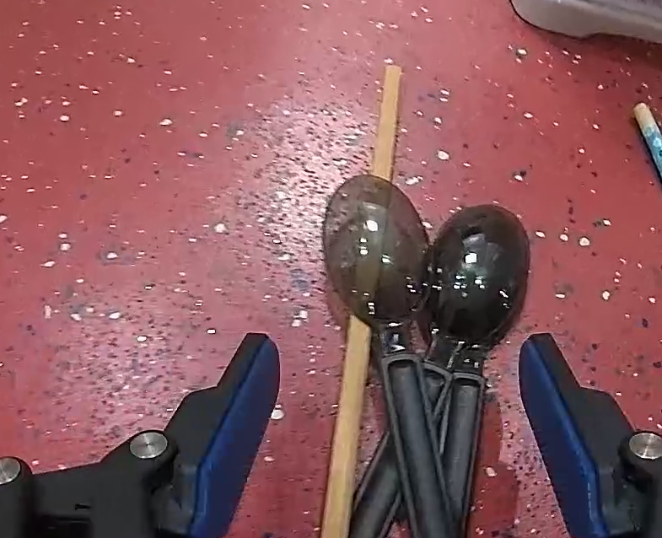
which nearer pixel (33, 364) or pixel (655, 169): pixel (33, 364)
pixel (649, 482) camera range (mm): 65
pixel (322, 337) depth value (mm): 153
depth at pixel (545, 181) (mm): 180
